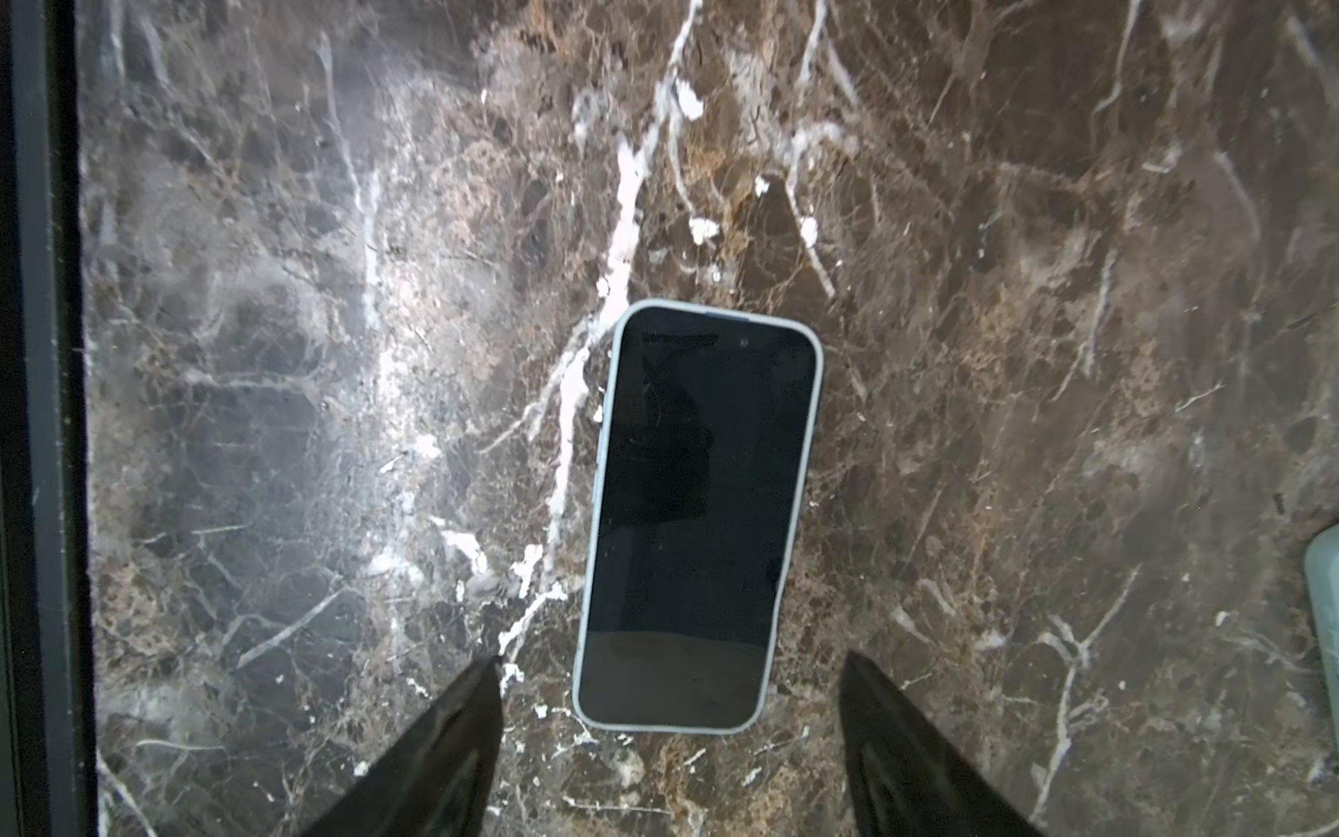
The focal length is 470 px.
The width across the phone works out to 7.7 cm.
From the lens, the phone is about 16.6 cm away.
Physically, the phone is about 15.5 cm in length.
